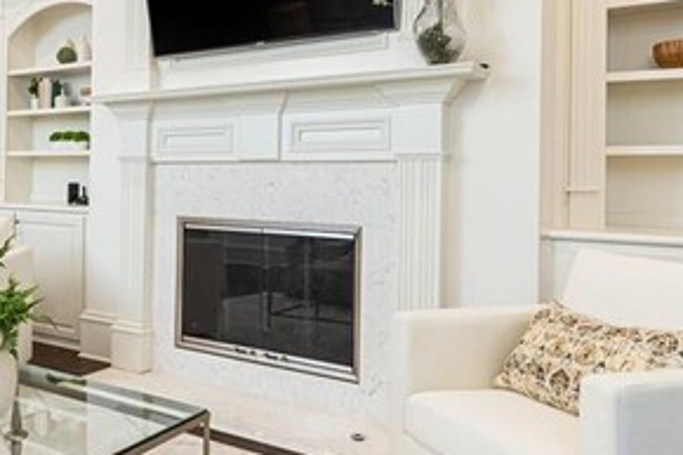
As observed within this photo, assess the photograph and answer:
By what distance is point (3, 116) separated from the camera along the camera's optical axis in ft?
14.9

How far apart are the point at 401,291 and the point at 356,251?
0.90 feet

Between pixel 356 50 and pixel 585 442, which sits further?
pixel 356 50

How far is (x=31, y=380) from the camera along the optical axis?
204 centimetres

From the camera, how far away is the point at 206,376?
3.62 m

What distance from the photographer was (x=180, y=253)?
366 cm

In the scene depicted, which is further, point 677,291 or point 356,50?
point 356,50

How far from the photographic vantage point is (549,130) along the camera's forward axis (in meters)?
3.07

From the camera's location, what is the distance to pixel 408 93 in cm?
303

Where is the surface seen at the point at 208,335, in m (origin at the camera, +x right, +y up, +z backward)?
(-0.68, -0.55, -3.65)

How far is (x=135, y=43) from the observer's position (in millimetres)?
3624

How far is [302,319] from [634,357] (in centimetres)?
168

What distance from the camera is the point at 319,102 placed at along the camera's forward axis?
326 cm

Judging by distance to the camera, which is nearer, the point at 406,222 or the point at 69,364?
the point at 406,222

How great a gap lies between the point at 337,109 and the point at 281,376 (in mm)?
1256

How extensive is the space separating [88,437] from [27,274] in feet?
6.52

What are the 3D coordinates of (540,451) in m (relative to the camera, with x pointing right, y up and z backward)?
(0.42, -0.49, -1.81)

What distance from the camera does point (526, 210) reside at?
2.97 metres

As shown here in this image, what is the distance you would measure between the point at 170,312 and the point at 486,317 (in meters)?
1.88

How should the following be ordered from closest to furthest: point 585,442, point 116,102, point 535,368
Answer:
point 585,442 < point 535,368 < point 116,102

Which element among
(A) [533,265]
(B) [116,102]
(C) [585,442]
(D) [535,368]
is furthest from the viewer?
(B) [116,102]

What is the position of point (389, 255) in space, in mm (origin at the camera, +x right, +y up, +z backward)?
(178, -111, -3179)

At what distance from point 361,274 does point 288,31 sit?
44.8 inches
